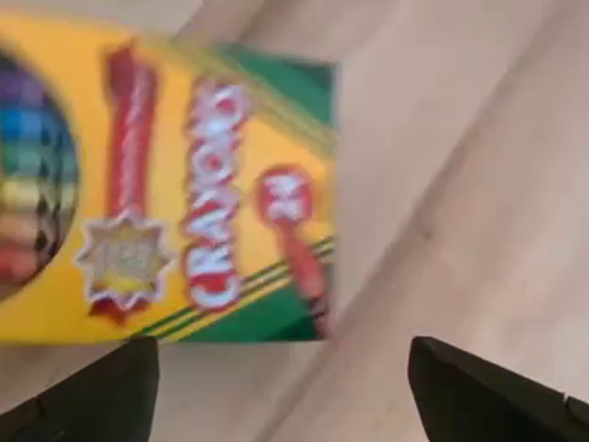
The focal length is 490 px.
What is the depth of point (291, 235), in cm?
12.0
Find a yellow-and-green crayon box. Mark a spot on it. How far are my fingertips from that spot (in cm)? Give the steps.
Where the fingertips would meet: at (288, 362), depth ≈ 11.0 cm
Yellow-and-green crayon box: at (120, 194), depth ≈ 10.9 cm
Forward = object depth - fingertip depth = 10.9 - 11.0 = -0.1 cm
Right of the fingertips ≈ -3.8 cm
Down from the fingertips ≈ -3.7 cm
Total distance = √(forward² + right² + down²) = √((-0.1)² + (-3.8)² + (-3.7)²) = 5.3 cm
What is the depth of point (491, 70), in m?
0.173
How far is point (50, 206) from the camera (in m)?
0.105
